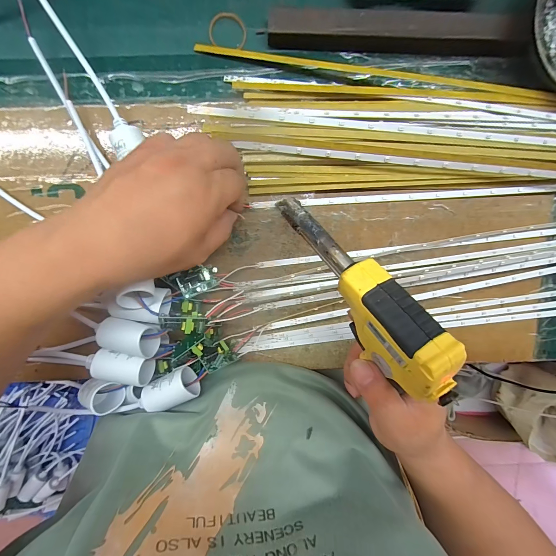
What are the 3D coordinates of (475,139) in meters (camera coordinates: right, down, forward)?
(0.169, -0.119, 0.239)

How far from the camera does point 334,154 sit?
9.46 inches

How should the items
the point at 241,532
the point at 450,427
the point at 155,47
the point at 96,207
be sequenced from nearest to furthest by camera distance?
1. the point at 96,207
2. the point at 241,532
3. the point at 155,47
4. the point at 450,427

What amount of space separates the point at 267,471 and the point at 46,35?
16.04 inches

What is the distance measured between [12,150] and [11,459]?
631mm

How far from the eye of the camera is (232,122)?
0.234 metres

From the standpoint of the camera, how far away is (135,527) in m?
0.169

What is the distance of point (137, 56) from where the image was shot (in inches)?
9.70

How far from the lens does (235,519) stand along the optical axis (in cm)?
19.2

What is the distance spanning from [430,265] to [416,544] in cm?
21.4

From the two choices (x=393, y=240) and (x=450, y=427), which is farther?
(x=450, y=427)

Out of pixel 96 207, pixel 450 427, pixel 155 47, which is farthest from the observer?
pixel 450 427

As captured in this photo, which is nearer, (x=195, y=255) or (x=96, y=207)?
(x=96, y=207)

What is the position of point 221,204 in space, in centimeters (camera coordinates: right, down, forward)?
(-3.9, -5.0, 19.0)

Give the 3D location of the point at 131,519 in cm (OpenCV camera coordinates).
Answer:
(-9.2, 15.1, 17.1)

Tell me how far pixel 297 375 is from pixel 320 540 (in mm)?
127

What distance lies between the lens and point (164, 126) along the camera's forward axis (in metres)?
0.253

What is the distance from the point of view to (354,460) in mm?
250

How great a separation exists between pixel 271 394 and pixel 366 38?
32.7 cm

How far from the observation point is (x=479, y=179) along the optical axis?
250 millimetres

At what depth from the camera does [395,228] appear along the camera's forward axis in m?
0.270

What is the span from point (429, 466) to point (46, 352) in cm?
35.3
